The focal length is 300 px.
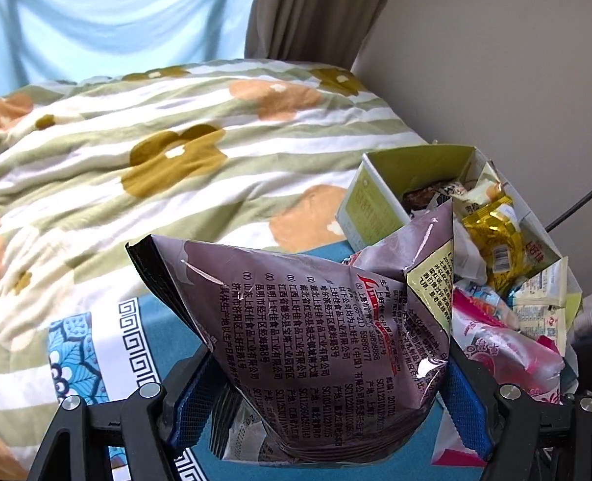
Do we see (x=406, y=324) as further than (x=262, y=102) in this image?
No

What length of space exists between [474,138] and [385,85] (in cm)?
46.7

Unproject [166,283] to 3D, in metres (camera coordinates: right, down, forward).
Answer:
(-0.039, 0.012, 0.085)

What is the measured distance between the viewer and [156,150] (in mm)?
685

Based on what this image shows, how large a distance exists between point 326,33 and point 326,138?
0.737 m

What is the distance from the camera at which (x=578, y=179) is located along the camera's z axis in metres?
0.543

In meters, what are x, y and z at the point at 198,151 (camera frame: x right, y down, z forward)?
(-0.245, -0.220, 0.699)

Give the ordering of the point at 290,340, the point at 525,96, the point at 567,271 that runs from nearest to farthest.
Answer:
the point at 290,340 < the point at 567,271 < the point at 525,96

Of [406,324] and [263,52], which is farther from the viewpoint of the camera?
[263,52]

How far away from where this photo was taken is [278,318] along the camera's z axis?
3.21 inches

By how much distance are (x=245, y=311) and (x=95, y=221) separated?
63.5 centimetres

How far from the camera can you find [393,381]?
83mm

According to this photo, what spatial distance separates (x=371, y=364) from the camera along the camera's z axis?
8.2cm

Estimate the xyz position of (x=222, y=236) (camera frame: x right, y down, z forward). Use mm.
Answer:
(-148, -9, 596)

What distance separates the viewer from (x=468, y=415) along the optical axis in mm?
66

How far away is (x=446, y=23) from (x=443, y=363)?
1145 mm

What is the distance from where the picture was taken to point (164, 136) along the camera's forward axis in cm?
71.1

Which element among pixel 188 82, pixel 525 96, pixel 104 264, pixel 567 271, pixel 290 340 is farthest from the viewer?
pixel 188 82

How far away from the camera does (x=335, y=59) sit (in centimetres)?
130.0

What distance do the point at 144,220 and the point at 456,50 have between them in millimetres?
1051

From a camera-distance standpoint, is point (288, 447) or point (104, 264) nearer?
point (288, 447)

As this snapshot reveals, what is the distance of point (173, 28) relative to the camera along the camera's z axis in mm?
993

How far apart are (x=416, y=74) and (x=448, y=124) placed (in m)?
0.241
